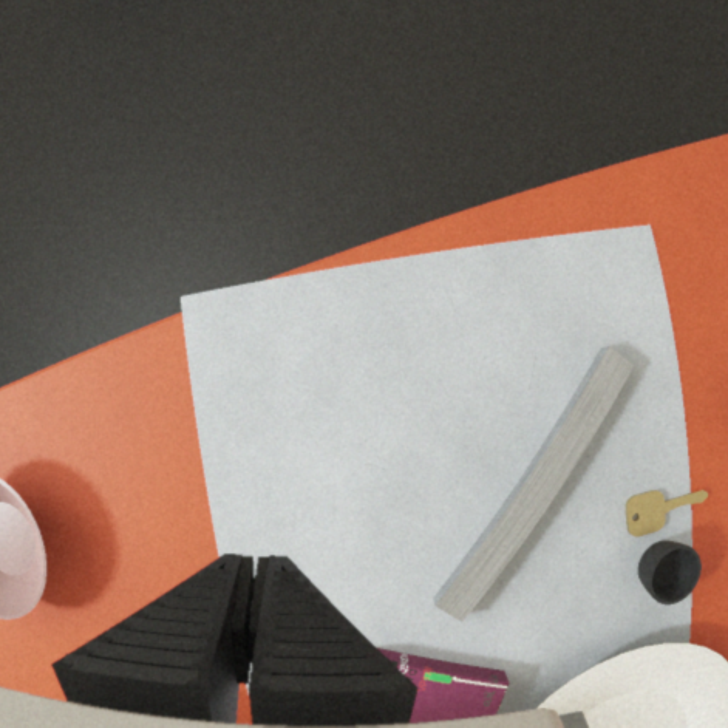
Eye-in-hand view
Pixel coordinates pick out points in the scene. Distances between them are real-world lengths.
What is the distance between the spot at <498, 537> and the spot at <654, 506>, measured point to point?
3.3 in

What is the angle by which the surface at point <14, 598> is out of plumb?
44 deg

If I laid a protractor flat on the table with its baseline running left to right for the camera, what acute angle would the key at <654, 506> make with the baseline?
10 deg

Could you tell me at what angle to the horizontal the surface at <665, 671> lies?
16 deg

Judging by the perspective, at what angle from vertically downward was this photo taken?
3 deg

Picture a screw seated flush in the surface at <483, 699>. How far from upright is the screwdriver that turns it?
0 deg

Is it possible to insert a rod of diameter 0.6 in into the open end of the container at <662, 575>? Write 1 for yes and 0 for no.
1

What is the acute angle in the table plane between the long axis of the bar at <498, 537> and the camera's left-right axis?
56 deg

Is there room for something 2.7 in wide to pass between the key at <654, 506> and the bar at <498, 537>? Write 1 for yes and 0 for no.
0

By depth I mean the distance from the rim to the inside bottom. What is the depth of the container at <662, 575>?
0.6 in

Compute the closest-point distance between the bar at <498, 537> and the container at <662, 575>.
2.5 in

